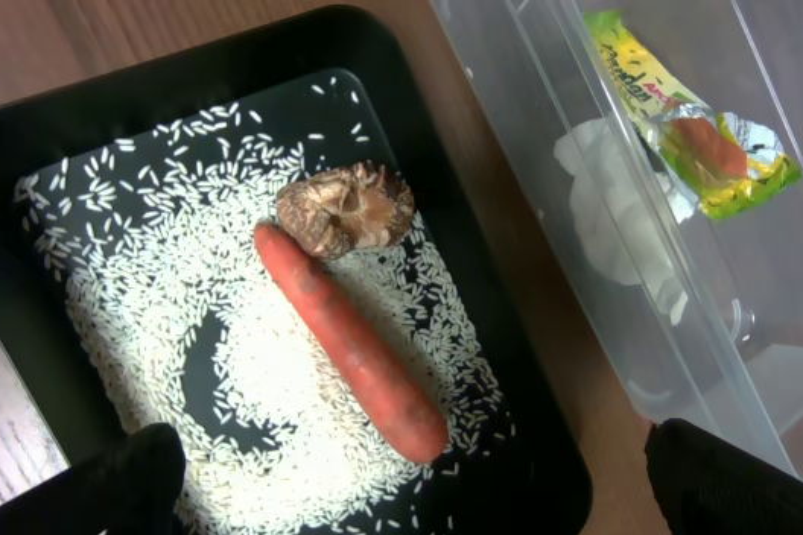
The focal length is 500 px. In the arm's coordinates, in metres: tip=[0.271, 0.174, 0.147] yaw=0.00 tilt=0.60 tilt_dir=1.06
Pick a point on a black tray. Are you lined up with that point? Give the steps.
Black tray: at (19, 137)
Going straight down, the gripper lands at: (314, 360)
Error right in the picture ≈ -0.119 m
Error up in the picture ≈ 0.091 m
Picture right, in the arm's axes = (cos(yaw), sin(yaw)) = (cos(0.00), sin(0.00)) = (1.000, 0.000)
Picture up, in the arm's axes = (-sin(yaw), cos(yaw)) = (0.000, 1.000)
Move = error right * picture right + error up * picture up = -0.119 * (1.000, 0.000) + 0.091 * (0.000, 1.000) = (-0.119, 0.091) m
New position = tip + move = (0.271, 0.174) + (-0.119, 0.091) = (0.152, 0.265) m
Distance to move = sqrt((-0.119)^2 + 0.091^2) = 0.150 m
Lined up (within 0.02 m)? 0.150 >= 0.02, so no
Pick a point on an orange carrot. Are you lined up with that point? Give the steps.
Orange carrot: at (350, 342)
Going straight down, the gripper lands at: (314, 360)
Error right in the picture ≈ 0.012 m
Error up in the picture ≈ 0.010 m
Picture right, in the arm's axes = (cos(yaw), sin(yaw)) = (cos(0.00), sin(0.00)) = (1.000, 0.000)
Picture up, in the arm's axes = (-sin(yaw), cos(yaw)) = (0.000, 1.000)
Move = error right * picture right + error up * picture up = 0.012 * (1.000, 0.000) + 0.010 * (0.000, 1.000) = (0.012, 0.010) m
New position = tip + move = (0.271, 0.174) + (0.012, 0.010) = (0.283, 0.184) m
Distance to move = sqrt(0.012^2 + 0.010^2) = 0.016 m
Lined up (within 0.02 m)? 0.016 < 0.02, so yes
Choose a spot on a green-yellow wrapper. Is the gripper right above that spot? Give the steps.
Green-yellow wrapper: at (695, 129)
Going straight down, the gripper lands at: (314, 360)
Error right in the picture ≈ 0.170 m
Error up in the picture ≈ 0.113 m
Picture right, in the arm's axes = (cos(yaw), sin(yaw)) = (cos(0.00), sin(0.00)) = (1.000, 0.000)
Picture up, in the arm's axes = (-sin(yaw), cos(yaw)) = (0.000, 1.000)
Move = error right * picture right + error up * picture up = 0.170 * (1.000, 0.000) + 0.113 * (0.000, 1.000) = (0.170, 0.113) m
New position = tip + move = (0.271, 0.174) + (0.170, 0.113) = (0.441, 0.287) m
Distance to move = sqrt(0.170^2 + 0.113^2) = 0.204 m
Lined up (within 0.02 m)? 0.204 >= 0.02, so no
